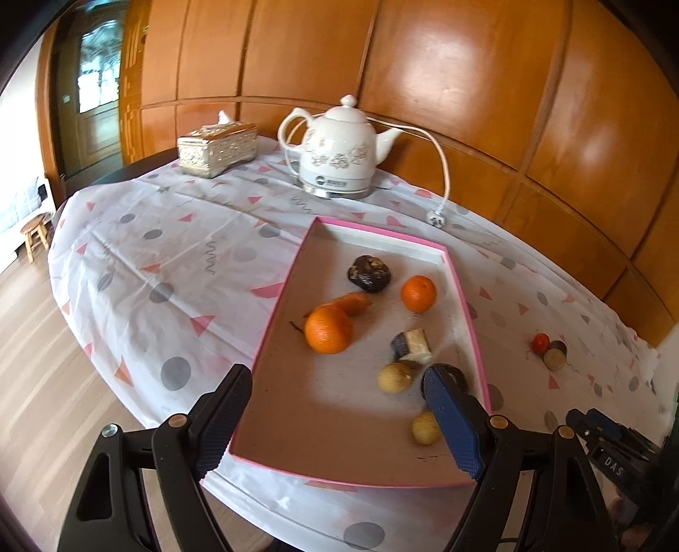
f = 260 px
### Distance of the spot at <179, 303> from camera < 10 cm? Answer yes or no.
No.

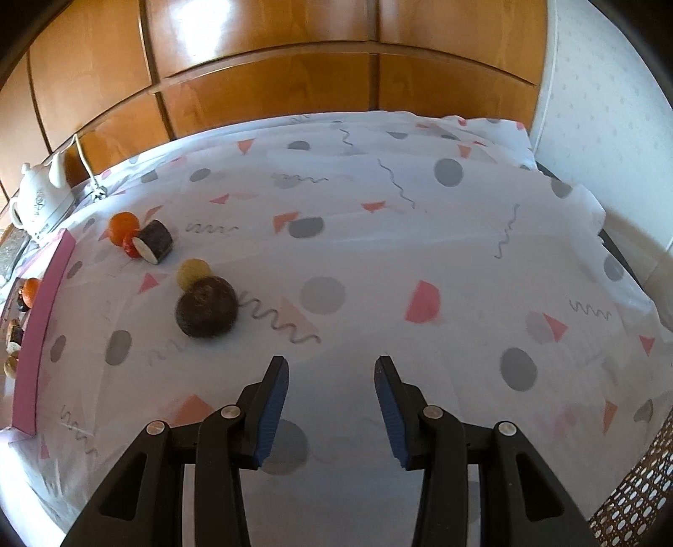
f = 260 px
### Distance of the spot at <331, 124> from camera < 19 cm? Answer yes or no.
No.

